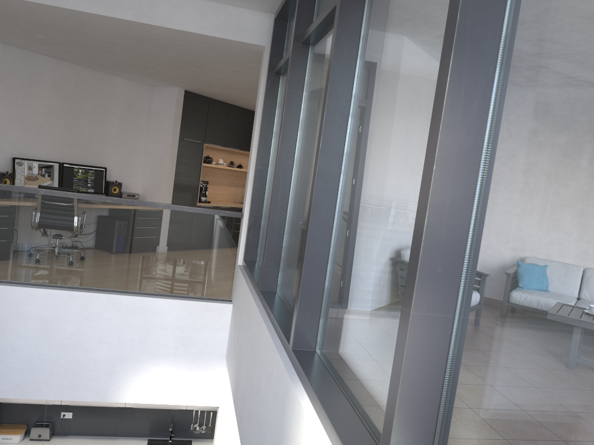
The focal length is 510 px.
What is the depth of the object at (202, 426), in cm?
756.1
